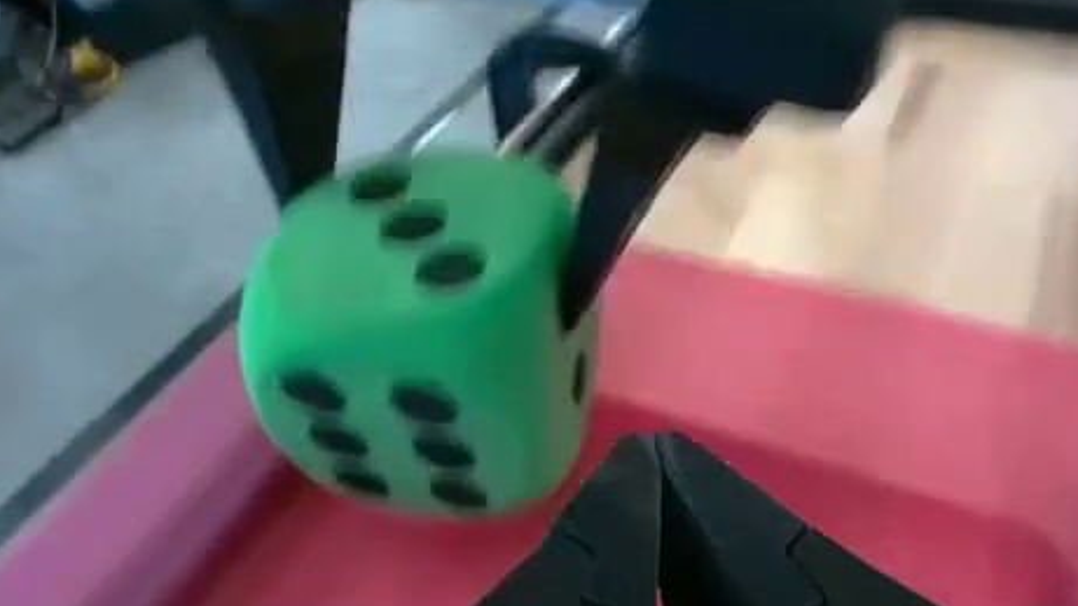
I want to know how far the pink bin at pixel (992, 457) is from the camera. (in inches) Digits only.
Answer: 9.4
will need to grip the bright green die at pixel (417, 368), how wide is it
(in inches) Digits only.
Answer: 3.5
